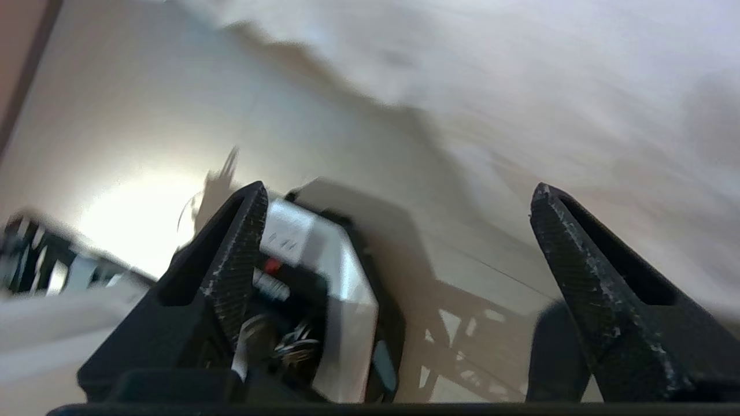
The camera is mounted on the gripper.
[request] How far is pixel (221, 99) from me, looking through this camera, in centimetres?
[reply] 115.7
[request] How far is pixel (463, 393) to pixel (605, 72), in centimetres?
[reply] 80.2
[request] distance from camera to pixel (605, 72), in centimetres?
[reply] 21.2
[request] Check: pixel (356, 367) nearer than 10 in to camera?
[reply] no
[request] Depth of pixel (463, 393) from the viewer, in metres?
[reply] 0.838
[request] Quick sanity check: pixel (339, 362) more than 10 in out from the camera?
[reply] yes
